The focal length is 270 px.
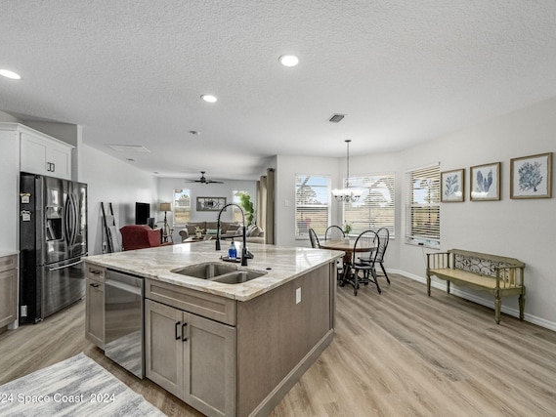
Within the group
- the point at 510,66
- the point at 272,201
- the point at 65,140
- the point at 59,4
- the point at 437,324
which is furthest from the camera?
the point at 272,201

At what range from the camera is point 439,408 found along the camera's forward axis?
1.80 metres

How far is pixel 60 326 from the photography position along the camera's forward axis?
318cm

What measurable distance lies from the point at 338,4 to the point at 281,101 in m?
1.50

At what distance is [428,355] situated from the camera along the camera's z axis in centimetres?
244

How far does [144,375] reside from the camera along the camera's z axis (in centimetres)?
210

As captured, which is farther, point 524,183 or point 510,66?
point 524,183

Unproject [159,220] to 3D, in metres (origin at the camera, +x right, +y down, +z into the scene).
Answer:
(-4.50, 0.45, 10.62)

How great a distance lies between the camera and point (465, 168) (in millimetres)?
3991

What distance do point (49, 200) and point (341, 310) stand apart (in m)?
3.87

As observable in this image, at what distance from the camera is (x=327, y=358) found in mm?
2434

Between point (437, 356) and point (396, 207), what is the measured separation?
11.7 feet

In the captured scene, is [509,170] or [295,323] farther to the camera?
[509,170]

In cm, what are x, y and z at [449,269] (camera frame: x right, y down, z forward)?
(261, 92, 401)

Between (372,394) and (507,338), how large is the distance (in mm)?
1872

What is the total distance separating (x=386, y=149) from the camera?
538cm

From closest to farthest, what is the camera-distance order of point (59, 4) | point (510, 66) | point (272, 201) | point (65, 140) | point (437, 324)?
1. point (59, 4)
2. point (510, 66)
3. point (437, 324)
4. point (65, 140)
5. point (272, 201)

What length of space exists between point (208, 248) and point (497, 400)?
287 centimetres

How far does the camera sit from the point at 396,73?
7.90 ft

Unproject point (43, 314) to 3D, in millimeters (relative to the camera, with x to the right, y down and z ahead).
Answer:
(-2727, 1243, 3304)

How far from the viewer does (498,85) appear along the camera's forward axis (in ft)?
8.56

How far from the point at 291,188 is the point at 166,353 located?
14.6ft

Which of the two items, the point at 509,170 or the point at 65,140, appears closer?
the point at 509,170
